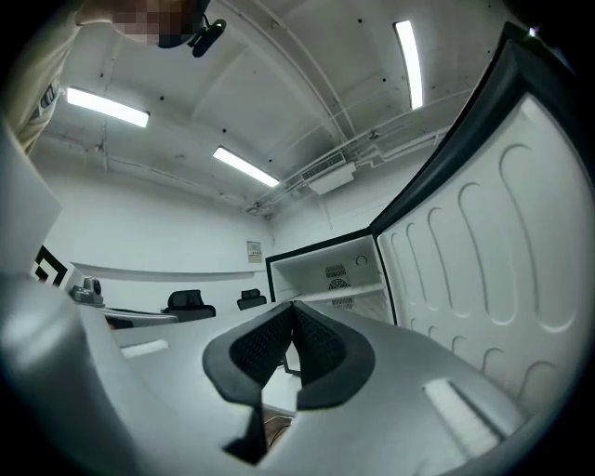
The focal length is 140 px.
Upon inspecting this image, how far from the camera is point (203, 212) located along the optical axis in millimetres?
2653

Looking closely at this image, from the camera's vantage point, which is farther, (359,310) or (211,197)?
(211,197)

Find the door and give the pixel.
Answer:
(492, 243)

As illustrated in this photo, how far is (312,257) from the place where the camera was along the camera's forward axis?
52.2cm

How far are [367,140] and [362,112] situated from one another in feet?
1.849

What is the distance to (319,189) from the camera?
297.8 cm

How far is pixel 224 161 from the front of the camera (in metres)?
1.727

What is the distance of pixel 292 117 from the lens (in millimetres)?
1869

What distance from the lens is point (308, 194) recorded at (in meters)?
3.496

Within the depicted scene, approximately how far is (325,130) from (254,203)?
2161 mm

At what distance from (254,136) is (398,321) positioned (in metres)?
2.769

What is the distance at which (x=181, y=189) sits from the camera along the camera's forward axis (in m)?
2.330

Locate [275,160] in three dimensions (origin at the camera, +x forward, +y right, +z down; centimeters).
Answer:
(268.4, -43.0, -154.5)

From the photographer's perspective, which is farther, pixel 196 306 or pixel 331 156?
pixel 331 156

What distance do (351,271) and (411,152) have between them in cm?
323.0

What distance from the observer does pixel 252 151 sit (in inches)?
91.76

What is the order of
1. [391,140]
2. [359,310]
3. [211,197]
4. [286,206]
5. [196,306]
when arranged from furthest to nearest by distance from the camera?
[286,206]
[211,197]
[391,140]
[196,306]
[359,310]

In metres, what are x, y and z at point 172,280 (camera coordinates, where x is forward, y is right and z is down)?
(1.841, -2.078, 0.758)
